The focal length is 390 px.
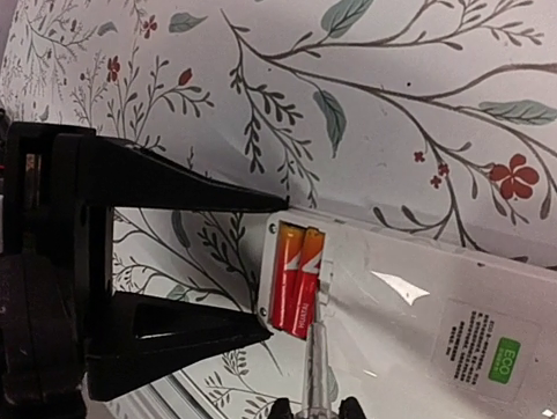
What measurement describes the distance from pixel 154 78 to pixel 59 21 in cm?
19.2

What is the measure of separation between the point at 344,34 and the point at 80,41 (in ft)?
0.792

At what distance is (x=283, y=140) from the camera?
0.534 ft

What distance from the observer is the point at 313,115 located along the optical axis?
153 millimetres

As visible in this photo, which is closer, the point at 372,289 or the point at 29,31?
the point at 372,289

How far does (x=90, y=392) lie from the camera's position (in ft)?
0.402

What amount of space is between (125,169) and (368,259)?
8.5 centimetres

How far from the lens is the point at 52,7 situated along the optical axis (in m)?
0.320

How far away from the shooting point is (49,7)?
326mm

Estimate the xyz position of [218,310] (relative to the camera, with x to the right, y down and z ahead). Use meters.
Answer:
(-0.027, 0.045, 0.171)

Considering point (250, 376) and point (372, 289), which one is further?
point (250, 376)

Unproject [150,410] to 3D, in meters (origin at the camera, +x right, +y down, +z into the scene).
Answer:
(-0.094, 0.143, 0.250)

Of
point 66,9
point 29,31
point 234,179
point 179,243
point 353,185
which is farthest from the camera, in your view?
point 29,31

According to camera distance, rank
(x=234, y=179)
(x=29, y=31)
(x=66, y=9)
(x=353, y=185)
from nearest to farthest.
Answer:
(x=353, y=185) < (x=234, y=179) < (x=66, y=9) < (x=29, y=31)

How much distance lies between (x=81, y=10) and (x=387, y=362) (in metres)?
0.335

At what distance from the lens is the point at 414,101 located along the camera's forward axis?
5.06 inches

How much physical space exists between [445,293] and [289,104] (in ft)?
0.317

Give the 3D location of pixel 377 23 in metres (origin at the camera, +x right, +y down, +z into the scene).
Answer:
(0.036, -0.070, 0.133)

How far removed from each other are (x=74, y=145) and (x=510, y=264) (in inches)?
5.44

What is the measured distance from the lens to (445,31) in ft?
0.389

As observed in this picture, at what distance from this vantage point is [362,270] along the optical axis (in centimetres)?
12.9

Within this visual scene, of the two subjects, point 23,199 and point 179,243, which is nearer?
point 23,199

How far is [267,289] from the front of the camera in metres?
0.158
